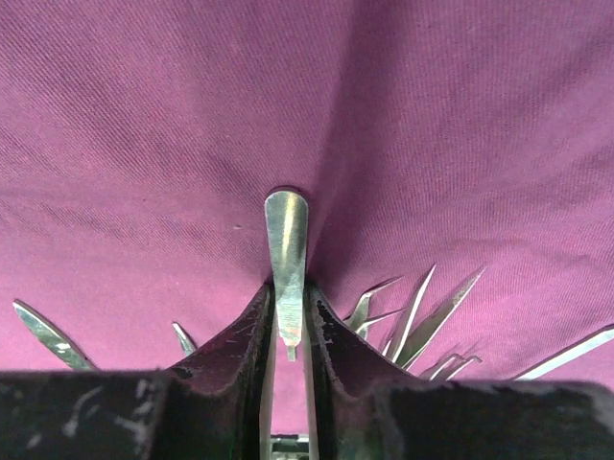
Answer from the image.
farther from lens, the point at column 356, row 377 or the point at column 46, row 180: the point at column 46, row 180
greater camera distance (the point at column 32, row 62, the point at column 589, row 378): the point at column 589, row 378
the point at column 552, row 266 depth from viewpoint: 13.2 centimeters
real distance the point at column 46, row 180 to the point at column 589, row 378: 27.3 centimeters
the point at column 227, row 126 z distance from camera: 8.5 centimeters
